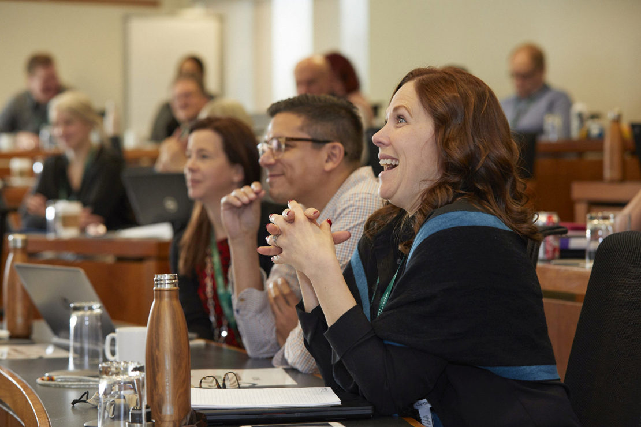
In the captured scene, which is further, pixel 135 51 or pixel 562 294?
pixel 135 51

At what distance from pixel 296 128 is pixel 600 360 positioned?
1.72 m

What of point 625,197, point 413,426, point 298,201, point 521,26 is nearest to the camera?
point 413,426

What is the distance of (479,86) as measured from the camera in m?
2.61

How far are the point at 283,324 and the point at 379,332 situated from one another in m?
1.34

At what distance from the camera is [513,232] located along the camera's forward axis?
2.43 metres

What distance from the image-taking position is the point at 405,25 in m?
14.0

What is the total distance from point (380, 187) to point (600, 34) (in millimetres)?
9870

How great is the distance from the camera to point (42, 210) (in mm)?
8578

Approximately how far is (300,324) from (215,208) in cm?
216

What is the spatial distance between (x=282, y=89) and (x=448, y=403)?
14.6 meters

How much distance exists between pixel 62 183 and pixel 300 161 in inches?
189

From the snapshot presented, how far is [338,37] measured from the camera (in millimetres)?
15391

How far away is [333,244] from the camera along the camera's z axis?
2547mm

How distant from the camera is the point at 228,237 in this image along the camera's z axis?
404 cm

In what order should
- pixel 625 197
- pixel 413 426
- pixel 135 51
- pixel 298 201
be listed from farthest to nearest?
pixel 135 51 → pixel 625 197 → pixel 298 201 → pixel 413 426

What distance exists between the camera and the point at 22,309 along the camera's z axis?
13.6ft

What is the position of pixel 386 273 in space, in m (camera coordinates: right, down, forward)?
(0.11, 0.10, 2.70)

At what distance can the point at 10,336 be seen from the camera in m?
4.13

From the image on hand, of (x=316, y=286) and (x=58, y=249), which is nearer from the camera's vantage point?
(x=316, y=286)

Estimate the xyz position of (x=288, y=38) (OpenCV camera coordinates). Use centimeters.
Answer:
(-34, -183, 1664)

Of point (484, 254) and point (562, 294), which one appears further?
point (562, 294)

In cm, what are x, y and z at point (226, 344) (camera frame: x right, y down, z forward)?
(-25, 35, 426)
